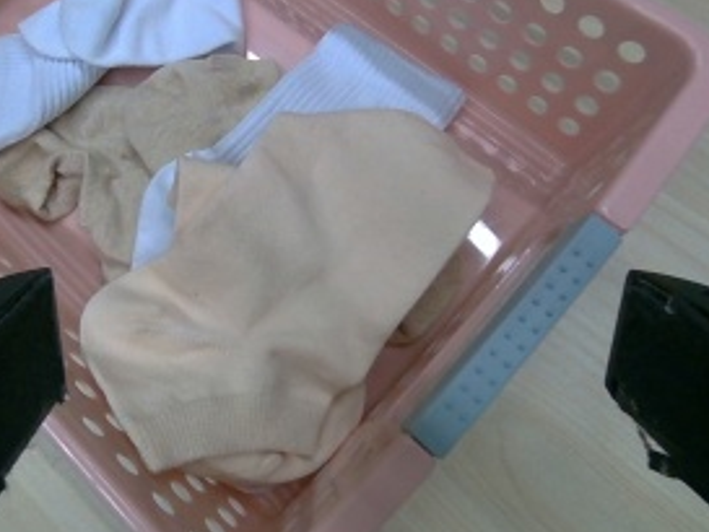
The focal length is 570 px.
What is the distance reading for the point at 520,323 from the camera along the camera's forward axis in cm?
15.4

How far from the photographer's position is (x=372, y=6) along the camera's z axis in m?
0.254

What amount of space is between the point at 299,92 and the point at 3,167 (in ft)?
0.450

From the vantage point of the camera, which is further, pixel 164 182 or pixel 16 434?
pixel 164 182

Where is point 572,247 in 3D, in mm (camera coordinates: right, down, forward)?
(58, -5, 159)

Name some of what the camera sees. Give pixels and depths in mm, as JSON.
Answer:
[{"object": "grey handle", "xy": [518, 330], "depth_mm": 153}, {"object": "white ribbed sock", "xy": [346, 84], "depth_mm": 249}, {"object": "tan sock", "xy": [112, 136], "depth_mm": 243}, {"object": "peach sock", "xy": [294, 263], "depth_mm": 207}]

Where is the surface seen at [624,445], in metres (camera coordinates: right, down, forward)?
(0.102, 0.068, 0.230)

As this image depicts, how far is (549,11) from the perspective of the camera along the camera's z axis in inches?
7.78

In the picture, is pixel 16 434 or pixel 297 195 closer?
pixel 16 434

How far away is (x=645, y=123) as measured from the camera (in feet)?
0.601

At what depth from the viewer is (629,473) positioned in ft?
0.747

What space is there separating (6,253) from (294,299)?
128mm

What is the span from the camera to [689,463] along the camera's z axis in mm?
79

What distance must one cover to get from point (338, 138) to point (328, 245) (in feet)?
0.131

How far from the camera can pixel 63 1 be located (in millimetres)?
239

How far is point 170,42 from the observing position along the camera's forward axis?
250mm

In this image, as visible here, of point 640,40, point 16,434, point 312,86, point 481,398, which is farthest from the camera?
point 312,86
